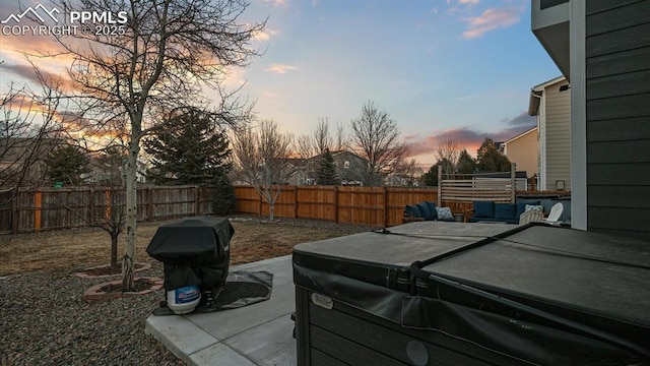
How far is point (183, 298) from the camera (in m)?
3.031
